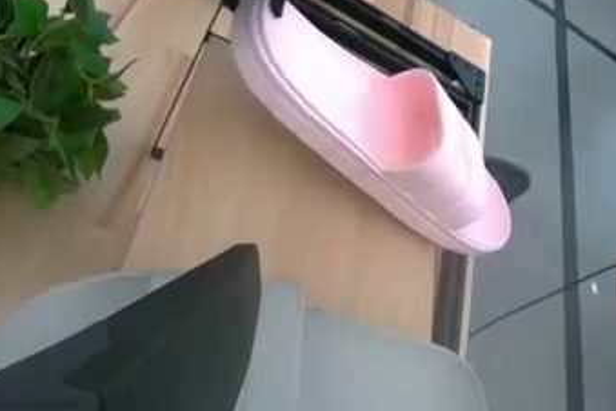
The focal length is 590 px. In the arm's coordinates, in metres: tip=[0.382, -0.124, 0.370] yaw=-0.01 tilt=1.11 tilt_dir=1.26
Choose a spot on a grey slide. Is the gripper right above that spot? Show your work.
Grey slide: pixel (273, 379)
Where the gripper would land: below the picture
Error right in the picture ≈ 0.031 m
Error up in the picture ≈ 0.032 m
Picture right, in the arm's axes = (cos(yaw), sin(yaw)) = (cos(-0.01), sin(-0.01)) = (1.000, -0.010)
Picture up, in the arm's axes = (-sin(yaw), cos(yaw)) = (0.010, 1.000)
Move = error right * picture right + error up * picture up = 0.031 * (1.000, -0.010) + 0.032 * (0.010, 1.000) = (0.031, 0.032) m
New position = tip + move = (0.382, -0.124) + (0.031, 0.032) = (0.413, -0.092) m
Length of the move = sqrt(0.031^2 + 0.032^2) = 0.045 m
Lined up (within 0.02 m)? 0.045 >= 0.02, so no
